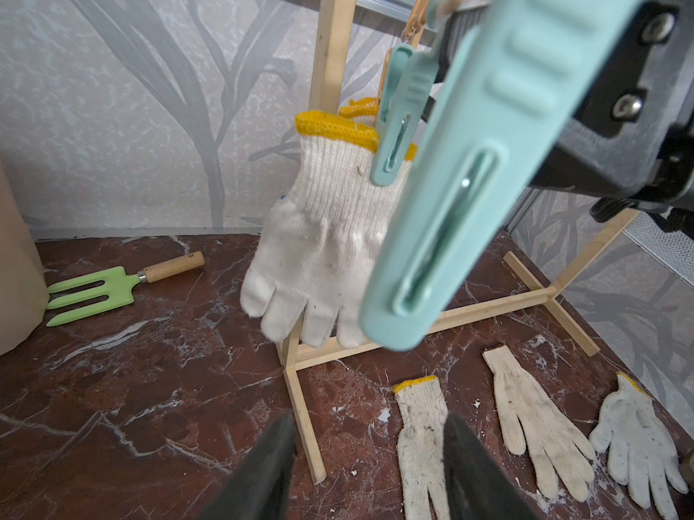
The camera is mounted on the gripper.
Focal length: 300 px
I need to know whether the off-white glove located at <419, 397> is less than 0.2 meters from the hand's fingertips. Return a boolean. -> False
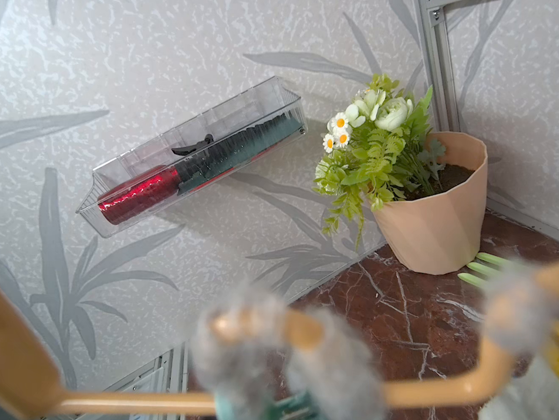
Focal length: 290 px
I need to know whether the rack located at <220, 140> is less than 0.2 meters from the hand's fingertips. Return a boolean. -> False
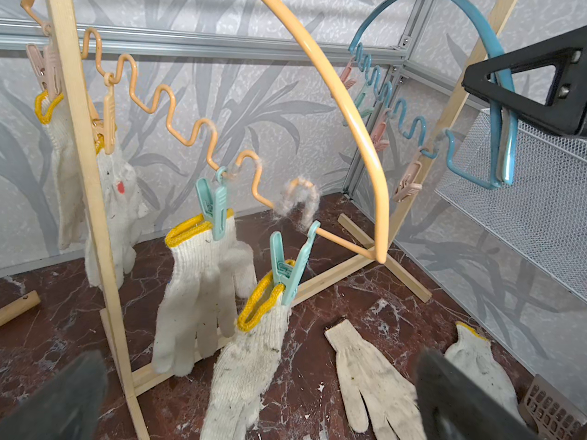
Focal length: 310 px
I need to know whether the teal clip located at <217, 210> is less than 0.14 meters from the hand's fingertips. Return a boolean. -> False
